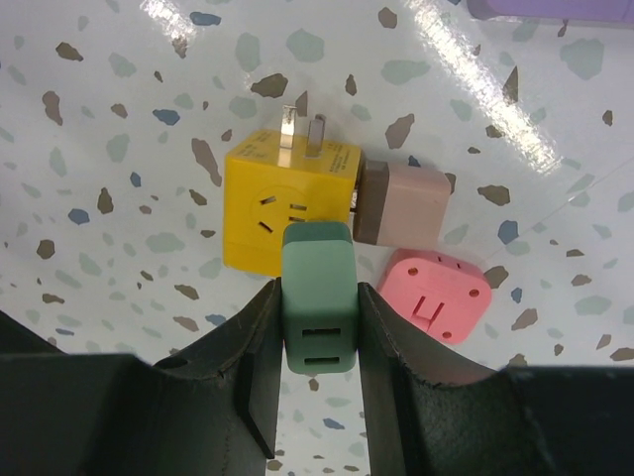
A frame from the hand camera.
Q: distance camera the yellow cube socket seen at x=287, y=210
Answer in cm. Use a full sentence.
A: The yellow cube socket seen at x=287, y=210 is at a depth of 17.8cm.
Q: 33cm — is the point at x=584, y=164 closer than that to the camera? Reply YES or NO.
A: YES
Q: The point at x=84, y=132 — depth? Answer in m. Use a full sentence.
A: From the viewpoint of this photo, the point at x=84, y=132 is 0.236m away.
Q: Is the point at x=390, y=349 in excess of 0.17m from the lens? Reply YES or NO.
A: NO
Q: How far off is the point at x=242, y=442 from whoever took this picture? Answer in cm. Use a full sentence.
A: The distance from the camera to the point at x=242, y=442 is 7.3cm.
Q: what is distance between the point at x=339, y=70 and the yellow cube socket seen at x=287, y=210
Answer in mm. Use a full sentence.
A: distance from the point at x=339, y=70 to the yellow cube socket seen at x=287, y=210 is roughly 82mm
